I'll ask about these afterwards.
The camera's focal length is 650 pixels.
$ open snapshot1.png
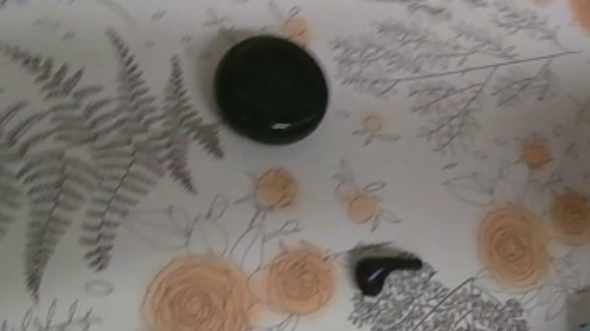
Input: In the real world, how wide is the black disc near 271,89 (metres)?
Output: 0.047 meters.
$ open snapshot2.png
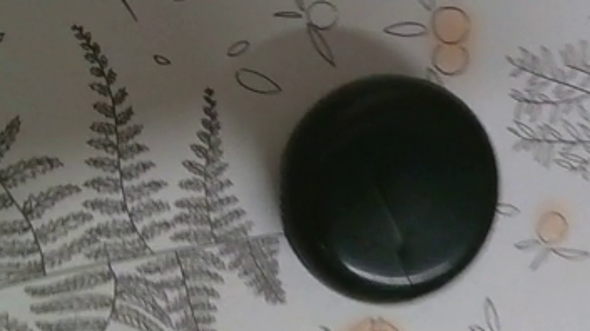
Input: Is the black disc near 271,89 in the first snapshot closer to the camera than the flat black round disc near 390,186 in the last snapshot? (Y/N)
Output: N.
